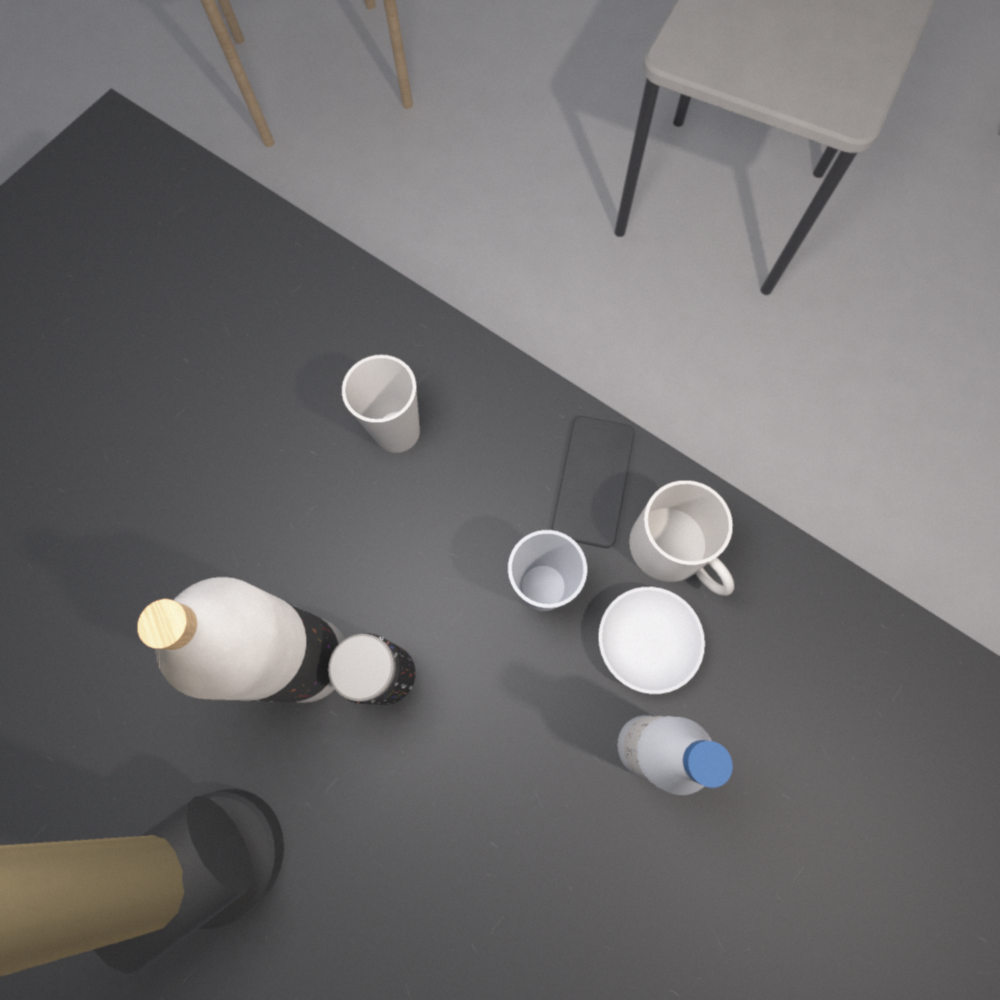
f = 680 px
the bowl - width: 0.107 metres.
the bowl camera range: 0.714 metres.
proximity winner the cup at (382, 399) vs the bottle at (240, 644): The bottle.
